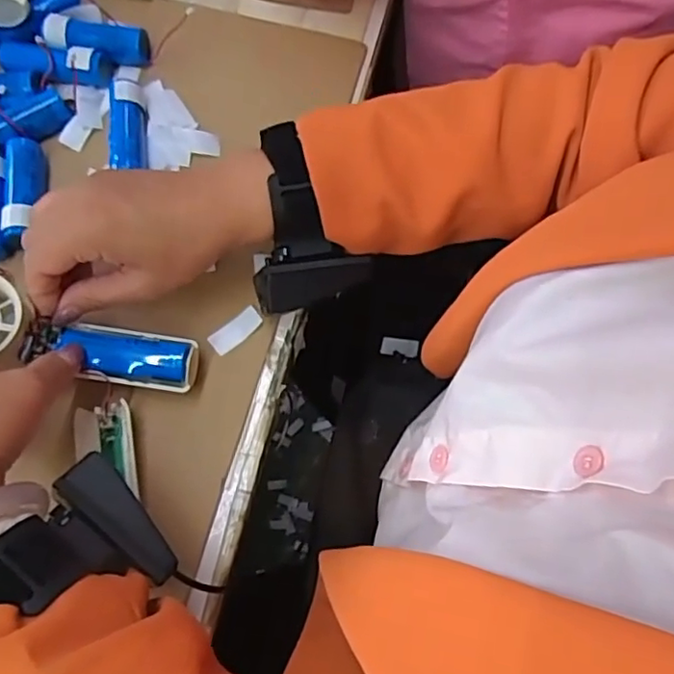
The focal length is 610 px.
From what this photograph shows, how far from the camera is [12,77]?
43.2 cm

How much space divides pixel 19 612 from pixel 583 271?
0.248 metres

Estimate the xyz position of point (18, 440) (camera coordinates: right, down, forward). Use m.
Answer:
(-0.148, 0.049, 0.281)

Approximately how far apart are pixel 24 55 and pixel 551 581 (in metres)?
0.464

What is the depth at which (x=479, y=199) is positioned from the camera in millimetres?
346

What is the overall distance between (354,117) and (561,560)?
0.257m

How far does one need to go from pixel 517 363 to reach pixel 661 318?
0.052 meters

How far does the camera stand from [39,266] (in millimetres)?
331

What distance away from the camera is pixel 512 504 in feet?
0.782

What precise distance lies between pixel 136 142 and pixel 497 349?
0.982 ft

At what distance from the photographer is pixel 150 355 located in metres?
0.359

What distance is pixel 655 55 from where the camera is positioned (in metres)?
0.317

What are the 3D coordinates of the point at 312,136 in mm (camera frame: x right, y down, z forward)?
(-14, -112, 355)

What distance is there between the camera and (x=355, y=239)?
359mm

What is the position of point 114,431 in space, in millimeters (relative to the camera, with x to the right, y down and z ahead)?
(-132, 58, 359)

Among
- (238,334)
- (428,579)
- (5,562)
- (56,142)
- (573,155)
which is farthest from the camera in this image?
(56,142)

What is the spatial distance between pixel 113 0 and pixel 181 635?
449mm

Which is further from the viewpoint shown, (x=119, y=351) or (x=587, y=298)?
(x=119, y=351)

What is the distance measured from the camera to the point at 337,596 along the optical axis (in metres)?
0.264

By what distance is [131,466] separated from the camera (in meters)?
0.349

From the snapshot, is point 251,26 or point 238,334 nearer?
point 238,334

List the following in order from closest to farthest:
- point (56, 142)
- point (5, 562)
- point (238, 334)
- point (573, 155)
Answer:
point (5, 562) → point (573, 155) → point (238, 334) → point (56, 142)

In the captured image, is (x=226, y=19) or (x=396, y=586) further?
(x=226, y=19)
